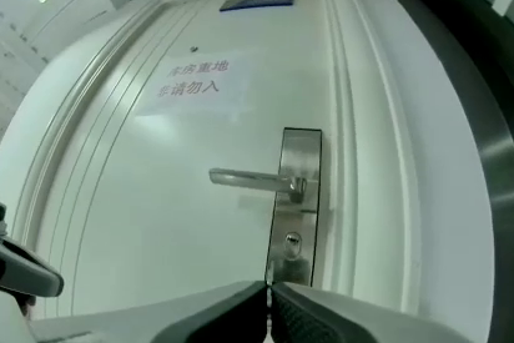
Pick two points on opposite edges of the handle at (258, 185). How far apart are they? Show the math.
Actual size ≈ 12.5 cm
Opposite edges: (211, 180), (303, 190)
Apparent size = √((303 - 211)² + (190 - 180)²) = 93 px
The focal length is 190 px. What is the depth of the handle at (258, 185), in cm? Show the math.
Depth = focal length · actual size / apparent size = 190 · 12.5 / 93 = 25.5 cm
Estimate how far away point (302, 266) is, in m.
0.252
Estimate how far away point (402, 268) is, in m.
0.194
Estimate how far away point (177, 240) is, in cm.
29.6
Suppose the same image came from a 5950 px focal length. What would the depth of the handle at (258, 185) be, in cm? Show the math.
Depth = focal length · actual size / apparent size = 5950 · 12.5 / 93 = 799.7 cm
